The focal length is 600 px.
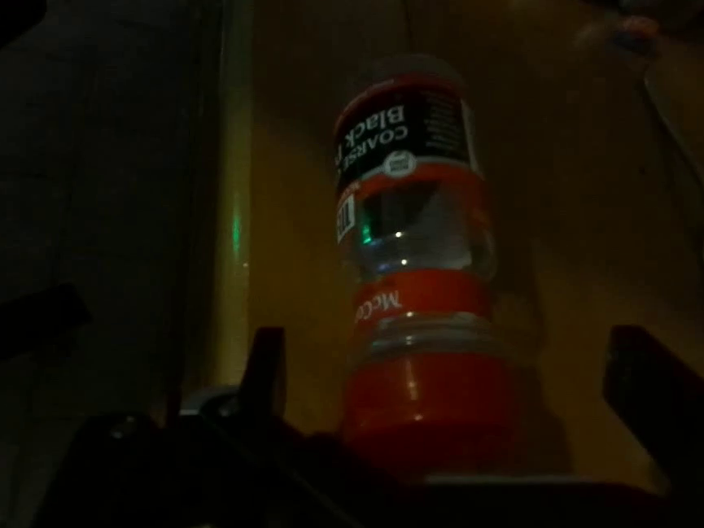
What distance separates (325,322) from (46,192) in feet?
3.363

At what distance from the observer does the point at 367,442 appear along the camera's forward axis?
169 millimetres

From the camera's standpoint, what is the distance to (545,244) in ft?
0.916

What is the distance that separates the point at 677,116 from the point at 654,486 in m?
0.240

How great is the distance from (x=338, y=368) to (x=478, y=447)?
5.4 cm

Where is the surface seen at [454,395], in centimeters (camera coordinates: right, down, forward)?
(2.8, 3.6, 16.2)

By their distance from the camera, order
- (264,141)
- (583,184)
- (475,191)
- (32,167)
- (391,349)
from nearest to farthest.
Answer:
(391,349), (475,191), (264,141), (583,184), (32,167)

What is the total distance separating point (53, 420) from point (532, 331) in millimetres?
880

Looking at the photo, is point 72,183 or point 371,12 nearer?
point 371,12

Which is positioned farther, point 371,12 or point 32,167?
point 32,167

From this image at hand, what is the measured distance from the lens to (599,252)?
0.290 m

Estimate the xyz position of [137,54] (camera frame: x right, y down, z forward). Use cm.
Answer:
(-45.9, -44.8, 126.9)

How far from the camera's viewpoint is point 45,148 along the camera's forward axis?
3.615ft

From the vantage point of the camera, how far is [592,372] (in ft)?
0.822

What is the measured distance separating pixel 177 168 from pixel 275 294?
3.421 ft

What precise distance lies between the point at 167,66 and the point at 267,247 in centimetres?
120.4

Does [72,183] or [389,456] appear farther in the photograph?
[72,183]

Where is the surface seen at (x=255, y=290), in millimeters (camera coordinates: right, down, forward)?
(-33, 9, 205)

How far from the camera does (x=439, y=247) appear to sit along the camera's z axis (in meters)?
0.186

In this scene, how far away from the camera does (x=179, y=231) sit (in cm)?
112.2

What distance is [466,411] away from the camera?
0.160 metres

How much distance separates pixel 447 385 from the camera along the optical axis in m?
0.163

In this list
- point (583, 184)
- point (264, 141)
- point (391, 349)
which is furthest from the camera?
point (583, 184)
